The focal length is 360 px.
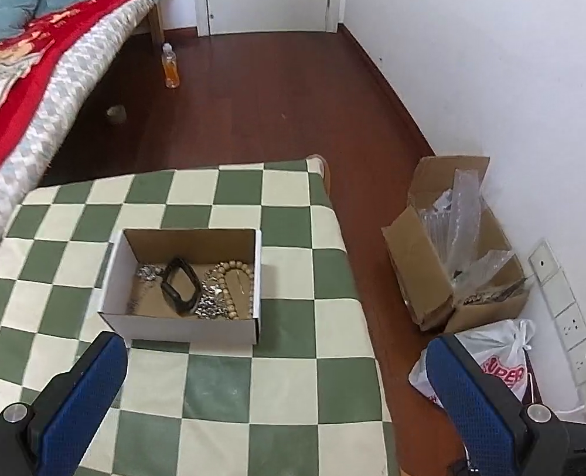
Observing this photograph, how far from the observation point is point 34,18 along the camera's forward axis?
1.318 m

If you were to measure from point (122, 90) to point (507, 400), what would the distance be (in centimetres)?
200.1

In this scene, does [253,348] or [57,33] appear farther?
[57,33]

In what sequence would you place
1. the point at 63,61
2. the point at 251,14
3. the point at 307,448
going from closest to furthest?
the point at 307,448 < the point at 63,61 < the point at 251,14

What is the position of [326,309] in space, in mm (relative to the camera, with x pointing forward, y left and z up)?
(457, -43, -91)

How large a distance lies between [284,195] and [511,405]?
0.523 m

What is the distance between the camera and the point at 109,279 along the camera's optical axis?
383 mm

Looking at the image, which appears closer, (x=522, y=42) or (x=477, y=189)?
(x=522, y=42)

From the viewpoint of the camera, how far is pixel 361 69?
1.851 m

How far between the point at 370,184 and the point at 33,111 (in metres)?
1.102

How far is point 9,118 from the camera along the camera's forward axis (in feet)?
2.144

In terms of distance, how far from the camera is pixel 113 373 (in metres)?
0.094

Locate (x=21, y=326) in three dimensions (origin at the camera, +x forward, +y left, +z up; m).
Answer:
(0.398, 0.384, -0.130)

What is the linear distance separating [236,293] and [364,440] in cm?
24.3

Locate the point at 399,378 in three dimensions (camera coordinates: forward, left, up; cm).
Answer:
(83.9, -27.1, -35.4)

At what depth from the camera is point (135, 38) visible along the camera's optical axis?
79.39 inches

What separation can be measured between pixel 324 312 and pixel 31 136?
0.764 m

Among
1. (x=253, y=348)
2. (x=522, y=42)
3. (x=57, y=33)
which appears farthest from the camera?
(x=57, y=33)

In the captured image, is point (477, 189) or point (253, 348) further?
point (477, 189)

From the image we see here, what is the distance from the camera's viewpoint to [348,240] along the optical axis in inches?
43.53

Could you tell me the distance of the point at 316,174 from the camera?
61.2 centimetres

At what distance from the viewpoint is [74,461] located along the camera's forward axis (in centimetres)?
6.4

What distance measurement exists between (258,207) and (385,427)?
0.364 m
